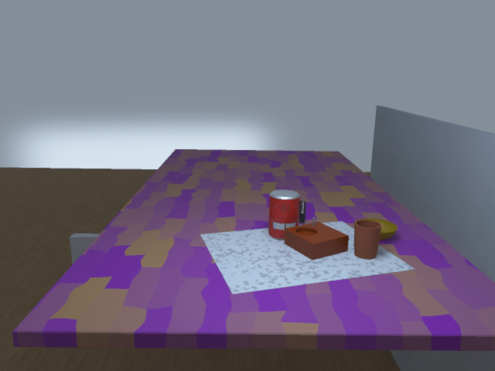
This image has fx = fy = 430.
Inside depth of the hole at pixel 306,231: 0.010 metres
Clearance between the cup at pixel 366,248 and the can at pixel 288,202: 0.144 metres
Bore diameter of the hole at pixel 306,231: 0.051 metres
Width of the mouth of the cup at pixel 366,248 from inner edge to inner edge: 0.051 metres
